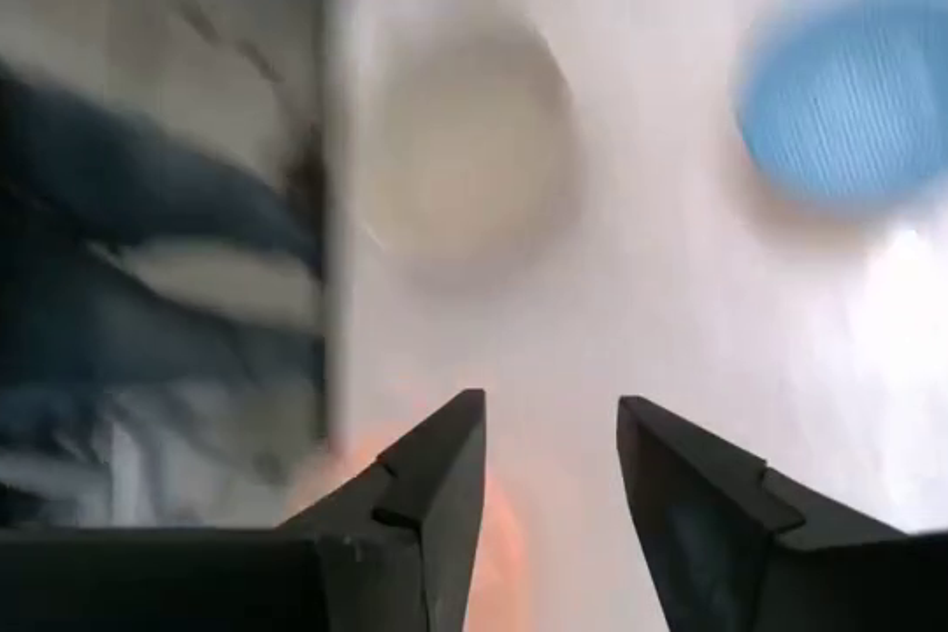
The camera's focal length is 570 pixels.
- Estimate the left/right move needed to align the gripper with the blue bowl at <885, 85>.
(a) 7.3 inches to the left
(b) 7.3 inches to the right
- b
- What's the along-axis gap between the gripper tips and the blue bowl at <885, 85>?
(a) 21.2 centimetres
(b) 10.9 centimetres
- a
